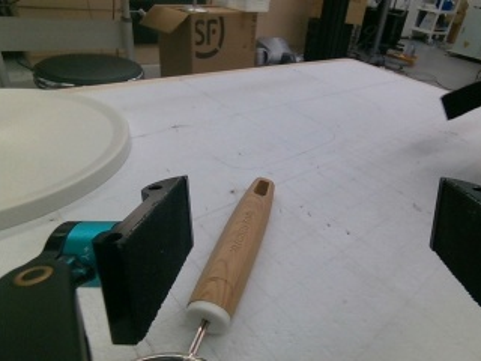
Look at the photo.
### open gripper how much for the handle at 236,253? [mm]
22 mm

